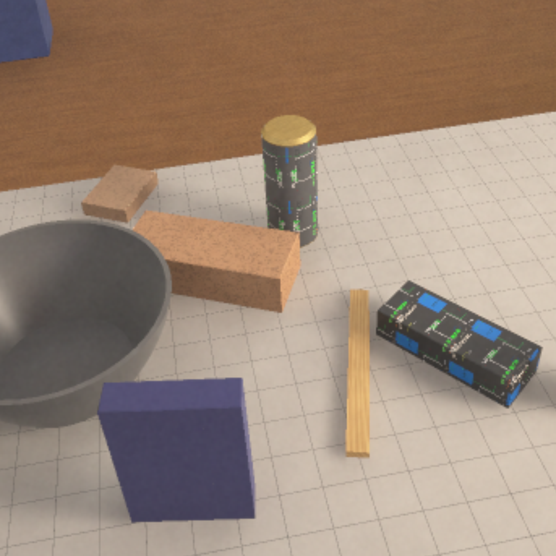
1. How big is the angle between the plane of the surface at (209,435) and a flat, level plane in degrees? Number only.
90
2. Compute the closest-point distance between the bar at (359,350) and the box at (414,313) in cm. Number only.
0.6
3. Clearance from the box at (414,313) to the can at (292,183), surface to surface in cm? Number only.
12.5
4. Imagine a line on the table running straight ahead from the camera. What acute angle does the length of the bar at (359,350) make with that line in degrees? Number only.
8
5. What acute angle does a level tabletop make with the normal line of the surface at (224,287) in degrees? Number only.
0
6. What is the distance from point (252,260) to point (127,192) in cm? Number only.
21.5
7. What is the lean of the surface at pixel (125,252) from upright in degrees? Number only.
21
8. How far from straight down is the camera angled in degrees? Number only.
47
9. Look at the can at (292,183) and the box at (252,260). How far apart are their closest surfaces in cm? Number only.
2.1
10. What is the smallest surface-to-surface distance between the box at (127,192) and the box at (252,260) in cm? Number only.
4.8
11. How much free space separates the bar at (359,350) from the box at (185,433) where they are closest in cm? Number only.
7.5
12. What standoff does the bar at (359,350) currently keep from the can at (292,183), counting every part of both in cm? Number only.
8.1
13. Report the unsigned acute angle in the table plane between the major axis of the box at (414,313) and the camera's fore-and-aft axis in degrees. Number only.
46
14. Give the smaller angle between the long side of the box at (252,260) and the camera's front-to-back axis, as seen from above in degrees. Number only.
71
